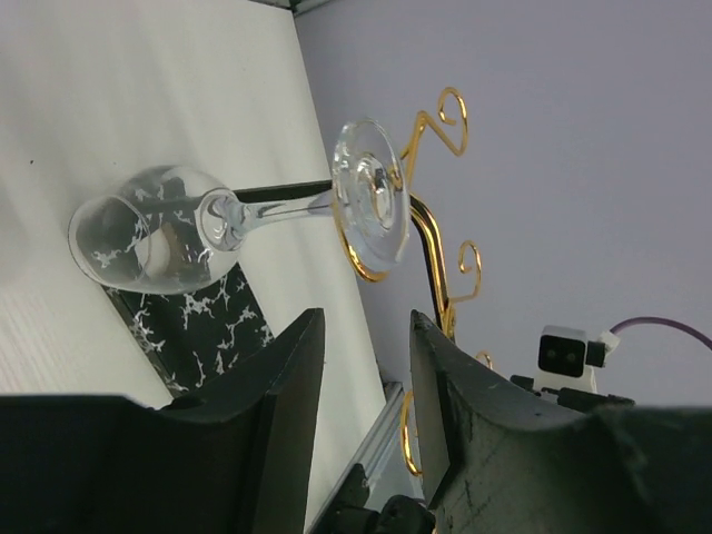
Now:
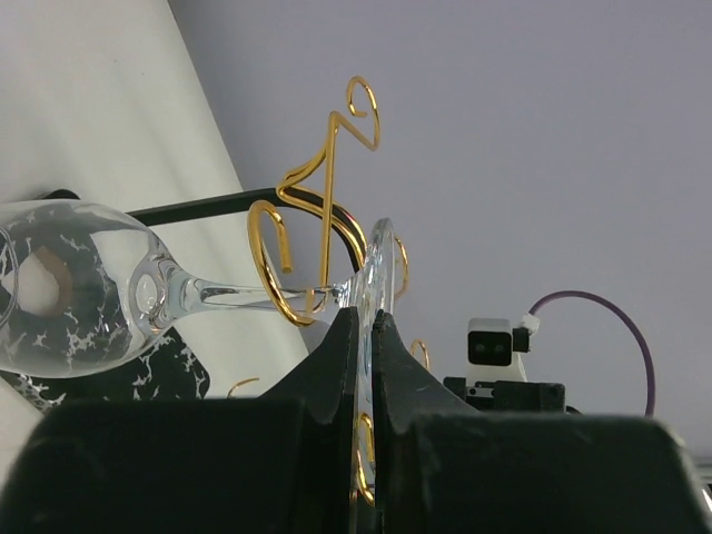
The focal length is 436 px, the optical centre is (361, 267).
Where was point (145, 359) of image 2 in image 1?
[230, 327]
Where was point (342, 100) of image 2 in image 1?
[433, 108]
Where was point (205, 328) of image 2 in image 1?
[284, 309]
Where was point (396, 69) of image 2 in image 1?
[489, 81]
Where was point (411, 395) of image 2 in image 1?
on the gripper
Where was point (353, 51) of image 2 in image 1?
[448, 63]
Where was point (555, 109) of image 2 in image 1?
[655, 126]
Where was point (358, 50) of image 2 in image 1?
[453, 62]
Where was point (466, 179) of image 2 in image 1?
[551, 193]
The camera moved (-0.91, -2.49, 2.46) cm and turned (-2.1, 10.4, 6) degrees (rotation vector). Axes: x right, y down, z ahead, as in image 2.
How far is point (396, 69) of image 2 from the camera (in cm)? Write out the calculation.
In image 1: (489, 81)
Lens distortion: small
Without the rotation = (489, 81) rotated by (2.1, -10.4, -6) degrees = (388, 60)
Shift in y = 60 - 69 = -9 px, too small to triangulate
Estimated depth ≈ 61.6 cm
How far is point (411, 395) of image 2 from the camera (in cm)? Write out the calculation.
In image 1: it moves with the camera, so can't triangulate
Estimated depth ≈ 7.8 cm
